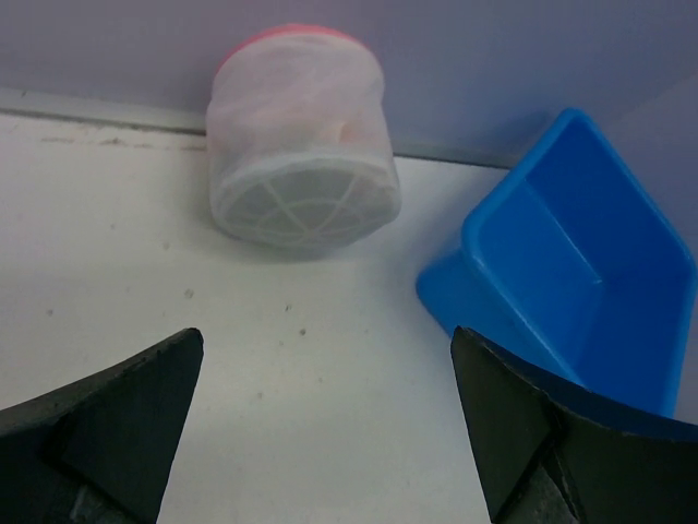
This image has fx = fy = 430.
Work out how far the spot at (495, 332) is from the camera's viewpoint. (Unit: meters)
About 0.414 m
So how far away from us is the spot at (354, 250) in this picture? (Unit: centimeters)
About 46.5 cm
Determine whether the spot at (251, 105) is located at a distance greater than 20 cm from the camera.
Yes
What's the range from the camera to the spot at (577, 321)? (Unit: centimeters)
About 62.5 cm
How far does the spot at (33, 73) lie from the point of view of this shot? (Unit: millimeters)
About 326 mm
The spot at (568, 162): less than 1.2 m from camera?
Yes
